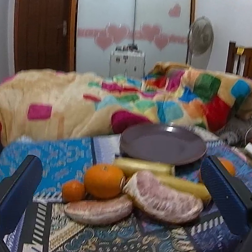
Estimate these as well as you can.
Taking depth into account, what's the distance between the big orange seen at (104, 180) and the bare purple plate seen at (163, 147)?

around 197 mm

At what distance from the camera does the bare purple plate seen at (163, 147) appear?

around 428 mm

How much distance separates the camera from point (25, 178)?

around 88 mm

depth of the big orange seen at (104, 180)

around 271 mm

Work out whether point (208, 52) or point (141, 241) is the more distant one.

point (208, 52)

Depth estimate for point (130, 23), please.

around 2014 mm

